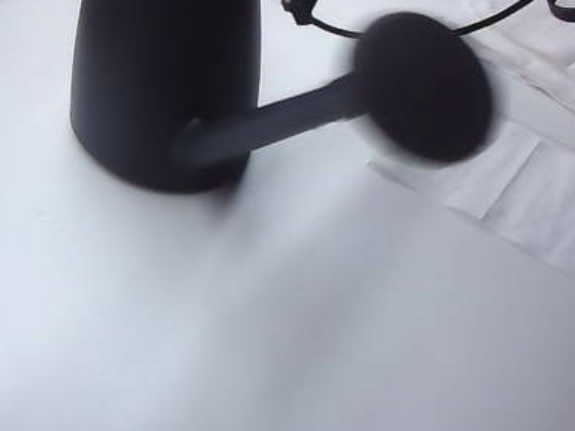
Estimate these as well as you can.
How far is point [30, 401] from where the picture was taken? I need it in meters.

0.34 metres

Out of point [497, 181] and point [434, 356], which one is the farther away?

point [497, 181]

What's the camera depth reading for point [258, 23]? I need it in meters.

0.44 metres

